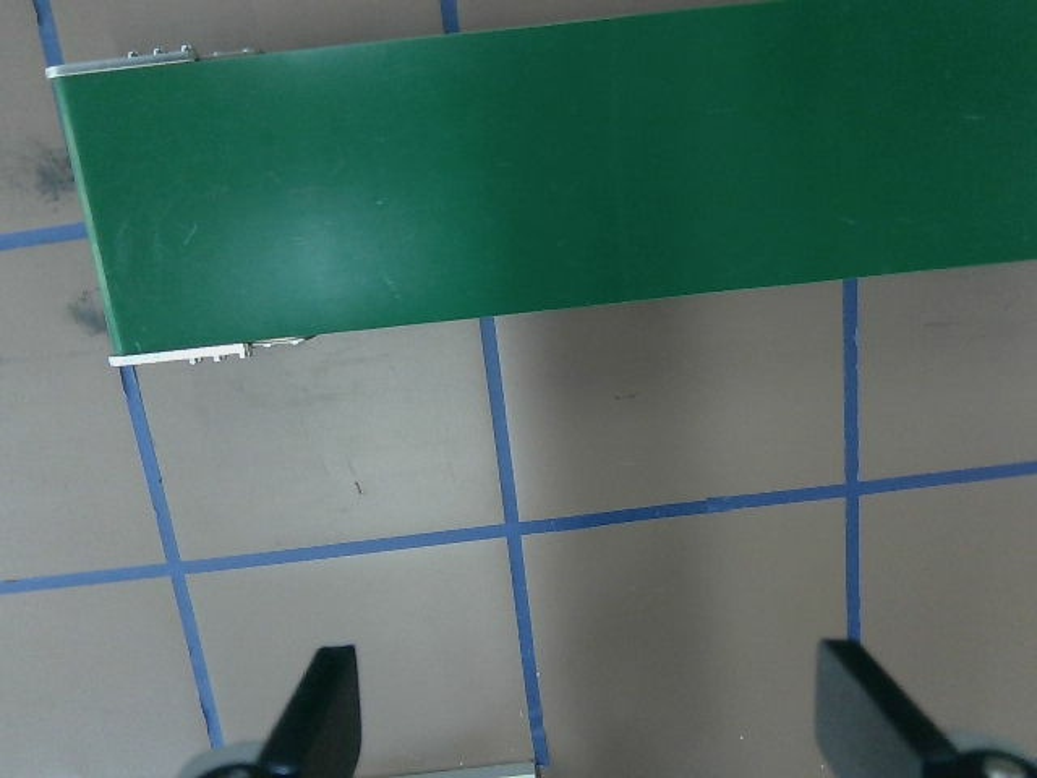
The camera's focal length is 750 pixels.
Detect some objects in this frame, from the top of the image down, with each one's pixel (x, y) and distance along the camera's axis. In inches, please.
- metal bar: [159, 57]; 15.4 in
- green conveyor belt: [637, 158]; 16.1 in

